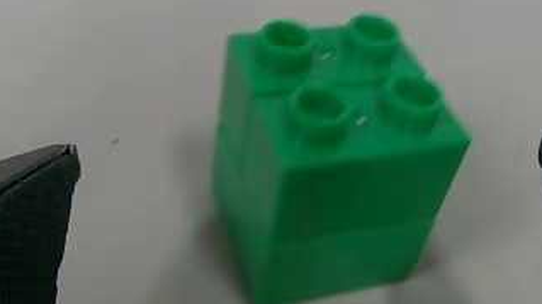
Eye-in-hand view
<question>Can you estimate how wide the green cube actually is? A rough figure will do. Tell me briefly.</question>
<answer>I'd estimate 5 cm.</answer>
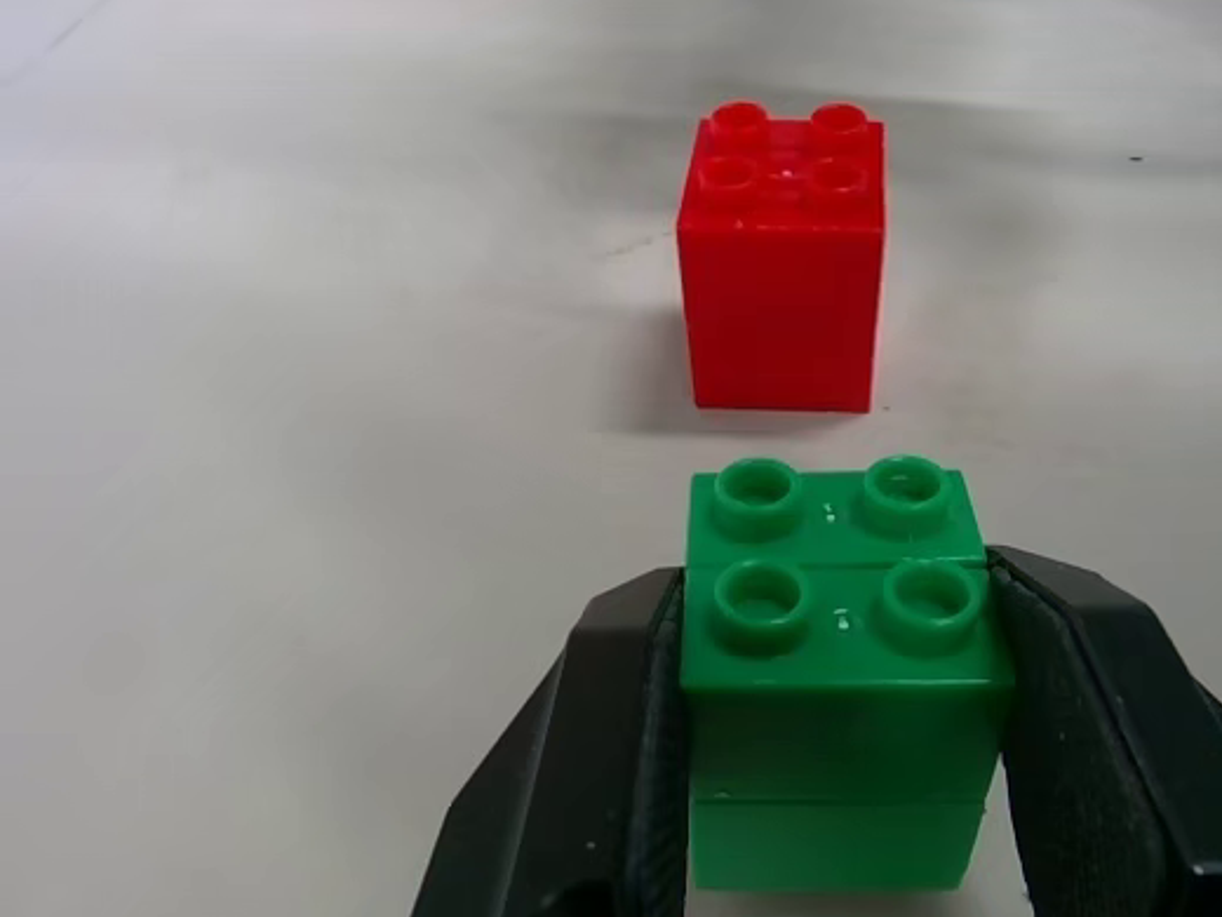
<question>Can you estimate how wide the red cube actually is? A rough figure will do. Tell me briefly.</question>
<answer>I'd estimate 3 cm.</answer>
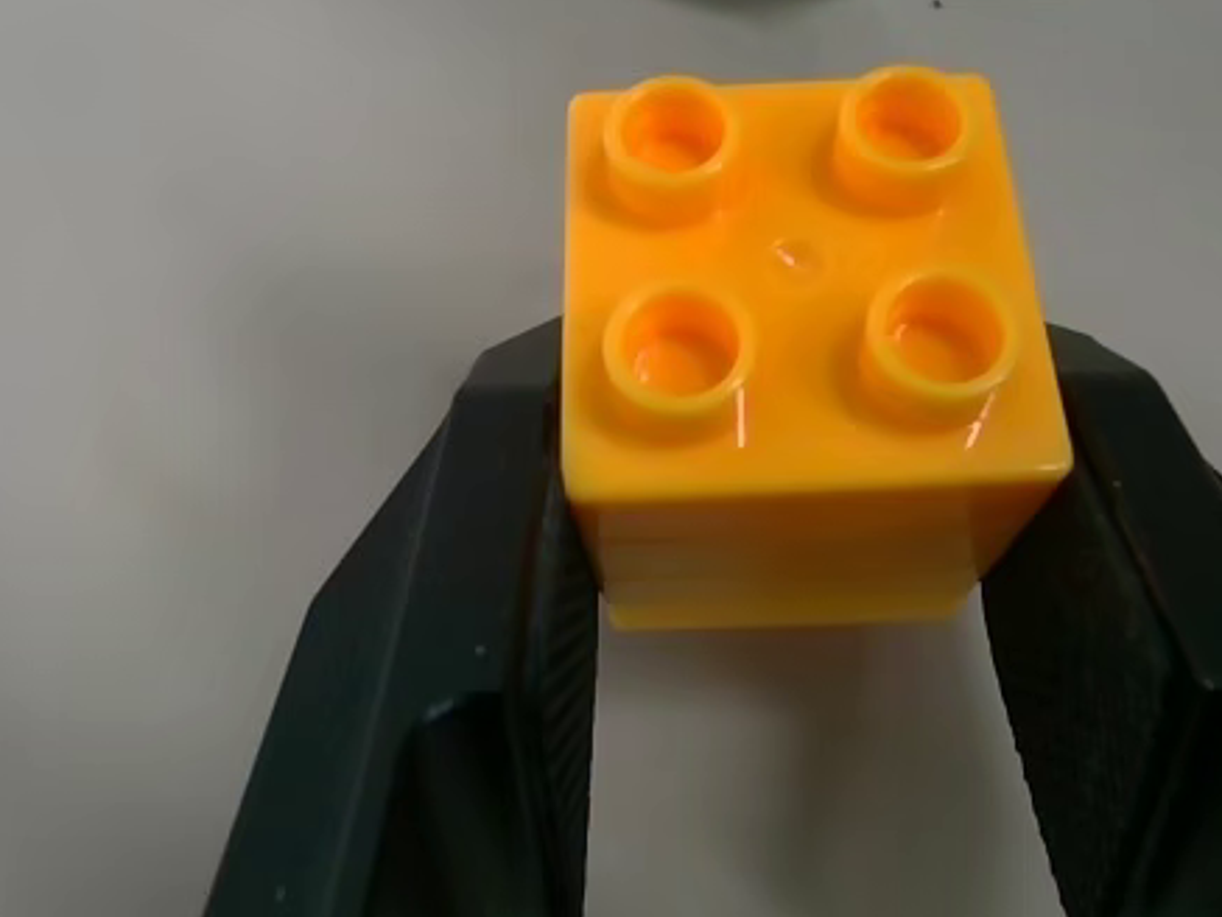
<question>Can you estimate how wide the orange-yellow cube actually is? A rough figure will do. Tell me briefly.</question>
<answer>I'd estimate 3 cm.</answer>
